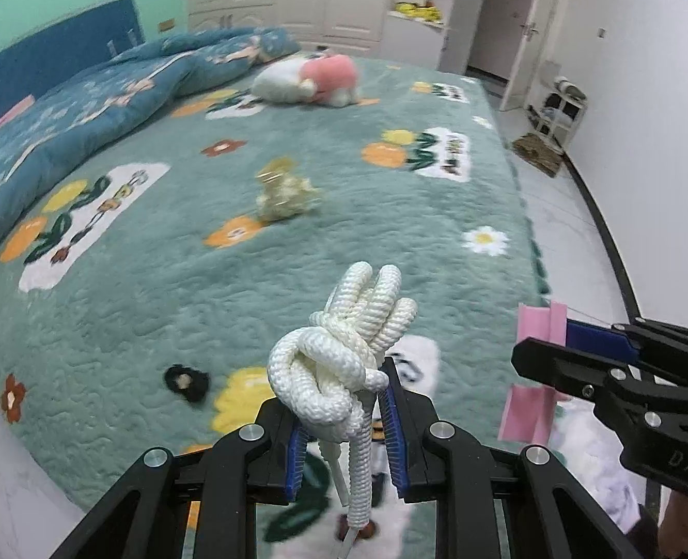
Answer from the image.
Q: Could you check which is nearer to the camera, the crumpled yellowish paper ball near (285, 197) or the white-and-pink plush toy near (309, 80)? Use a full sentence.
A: Of the white-and-pink plush toy near (309, 80) and the crumpled yellowish paper ball near (285, 197), the one nearer the lens is the crumpled yellowish paper ball.
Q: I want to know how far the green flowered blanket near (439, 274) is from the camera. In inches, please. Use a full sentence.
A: Judging by eye, the green flowered blanket near (439, 274) is 14.1 inches from the camera.
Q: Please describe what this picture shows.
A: A black gripper holds a knotted white rope above a green bed covering with floral designs, with a plush toy and a crumpled yellowish object farther back on the bed.
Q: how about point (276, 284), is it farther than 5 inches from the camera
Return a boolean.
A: true
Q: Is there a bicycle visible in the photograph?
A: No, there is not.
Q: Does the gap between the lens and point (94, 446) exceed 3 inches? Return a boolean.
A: true
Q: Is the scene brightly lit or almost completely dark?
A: Brightly lit.
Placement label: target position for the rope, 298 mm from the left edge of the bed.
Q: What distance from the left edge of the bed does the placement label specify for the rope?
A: 298 mm.
